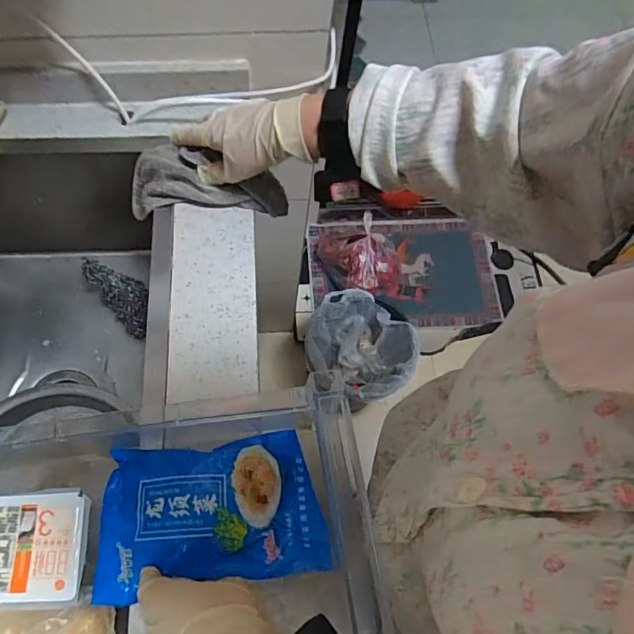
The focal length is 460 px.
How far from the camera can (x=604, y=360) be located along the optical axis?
185mm

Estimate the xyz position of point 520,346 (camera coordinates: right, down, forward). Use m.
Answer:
(0.102, 0.017, 0.241)

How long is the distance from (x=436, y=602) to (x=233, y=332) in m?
0.333

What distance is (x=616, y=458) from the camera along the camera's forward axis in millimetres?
184

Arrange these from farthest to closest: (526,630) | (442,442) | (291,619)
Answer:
1. (291,619)
2. (442,442)
3. (526,630)

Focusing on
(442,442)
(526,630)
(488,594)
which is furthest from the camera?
(442,442)

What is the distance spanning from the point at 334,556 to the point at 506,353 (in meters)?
0.214

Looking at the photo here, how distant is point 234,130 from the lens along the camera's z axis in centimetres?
48.2

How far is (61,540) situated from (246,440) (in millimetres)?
180

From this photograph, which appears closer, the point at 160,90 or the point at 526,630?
the point at 526,630

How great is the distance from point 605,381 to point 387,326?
100.4cm

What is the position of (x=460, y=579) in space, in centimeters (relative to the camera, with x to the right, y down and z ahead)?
(6.8, 12.7, 21.5)

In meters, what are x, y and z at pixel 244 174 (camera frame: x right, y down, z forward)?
(-0.082, -0.154, 0.513)

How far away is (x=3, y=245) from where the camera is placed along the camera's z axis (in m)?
0.725

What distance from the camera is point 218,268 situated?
1.735 ft

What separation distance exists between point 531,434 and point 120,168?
622mm

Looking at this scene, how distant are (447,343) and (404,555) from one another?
1.240 meters

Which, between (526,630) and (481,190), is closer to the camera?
(526,630)

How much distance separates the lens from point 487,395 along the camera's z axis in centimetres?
24.4

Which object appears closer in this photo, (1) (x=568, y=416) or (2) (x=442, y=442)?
(1) (x=568, y=416)

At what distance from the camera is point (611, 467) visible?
184 mm

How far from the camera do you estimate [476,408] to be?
0.816 feet

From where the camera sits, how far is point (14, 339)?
0.704m
